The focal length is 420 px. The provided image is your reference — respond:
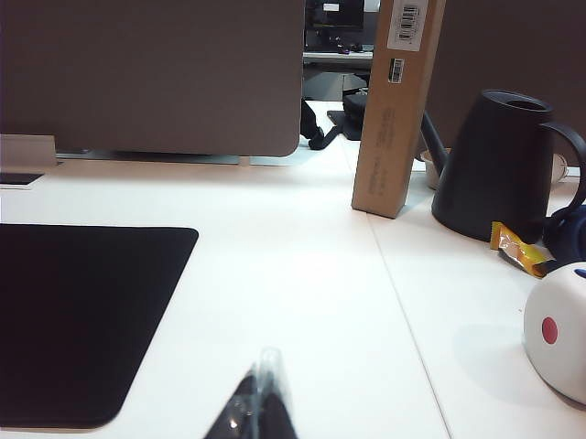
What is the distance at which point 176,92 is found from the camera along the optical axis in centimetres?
71.0

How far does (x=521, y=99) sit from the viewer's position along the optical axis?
52.3cm

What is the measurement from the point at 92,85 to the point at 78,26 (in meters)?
0.090

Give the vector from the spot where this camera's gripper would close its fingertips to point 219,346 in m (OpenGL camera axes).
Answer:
(-0.056, -0.069, -0.249)

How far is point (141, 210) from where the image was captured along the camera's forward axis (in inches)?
22.69

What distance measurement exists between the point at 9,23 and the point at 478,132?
2.379 ft

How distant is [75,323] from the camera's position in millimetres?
358

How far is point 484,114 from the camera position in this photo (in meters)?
0.512

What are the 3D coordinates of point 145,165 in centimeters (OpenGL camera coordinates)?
(-27.6, 9.6, -75.4)

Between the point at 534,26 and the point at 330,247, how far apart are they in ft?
1.689

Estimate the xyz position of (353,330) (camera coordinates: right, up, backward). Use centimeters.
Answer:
(4.9, -10.0, -36.9)

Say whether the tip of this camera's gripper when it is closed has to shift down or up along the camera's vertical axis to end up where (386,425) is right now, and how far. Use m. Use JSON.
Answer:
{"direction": "down", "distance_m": 0.104}

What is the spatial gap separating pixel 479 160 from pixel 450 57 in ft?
0.856

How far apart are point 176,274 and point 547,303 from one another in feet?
1.102

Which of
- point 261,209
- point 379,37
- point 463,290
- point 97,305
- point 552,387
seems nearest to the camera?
point 552,387

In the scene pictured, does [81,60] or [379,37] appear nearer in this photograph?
[379,37]

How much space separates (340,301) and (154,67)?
0.517 meters

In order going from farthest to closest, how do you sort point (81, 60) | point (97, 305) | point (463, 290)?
1. point (81, 60)
2. point (463, 290)
3. point (97, 305)

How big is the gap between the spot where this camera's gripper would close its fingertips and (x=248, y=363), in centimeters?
24.8

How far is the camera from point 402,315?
1.287 ft

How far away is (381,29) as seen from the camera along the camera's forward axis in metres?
0.505

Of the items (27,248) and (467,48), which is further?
(467,48)

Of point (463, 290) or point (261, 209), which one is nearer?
point (463, 290)

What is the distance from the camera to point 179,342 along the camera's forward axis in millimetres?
346

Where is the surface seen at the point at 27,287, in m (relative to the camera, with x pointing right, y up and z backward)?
(-0.259, -0.067, -0.400)

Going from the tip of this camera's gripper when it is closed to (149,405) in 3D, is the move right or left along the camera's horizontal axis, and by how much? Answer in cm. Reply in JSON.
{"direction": "left", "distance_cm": 9.4}

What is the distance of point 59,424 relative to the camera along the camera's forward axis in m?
0.271
